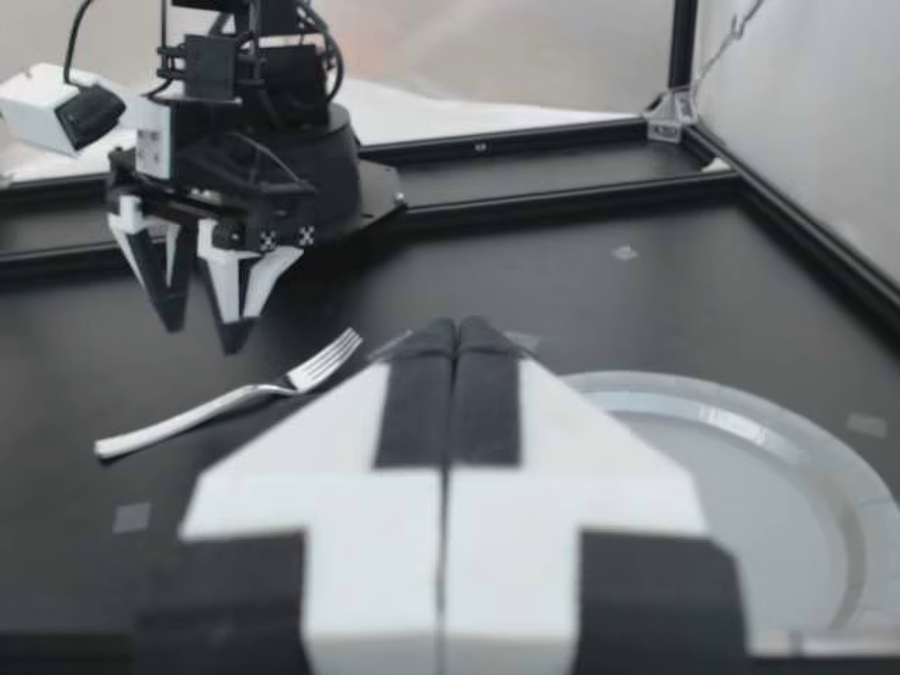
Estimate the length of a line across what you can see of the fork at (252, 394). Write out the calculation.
Real span ≈ 18.9 cm
Opposite edges: (107, 459), (359, 347)
Apparent span = √((359 - 107)² + (459 - 347)²) = 276 px
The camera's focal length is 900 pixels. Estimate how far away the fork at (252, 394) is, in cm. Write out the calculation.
Distance = focal length × real span / apparent span = 900 × 18.9 / 276 = 61.6 cm
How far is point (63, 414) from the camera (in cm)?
61.4
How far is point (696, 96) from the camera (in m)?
0.993
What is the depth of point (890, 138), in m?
0.684
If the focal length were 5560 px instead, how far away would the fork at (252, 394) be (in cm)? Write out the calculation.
Distance = focal length × real span / apparent span = 5560 × 18.9 / 276 = 380.7 cm
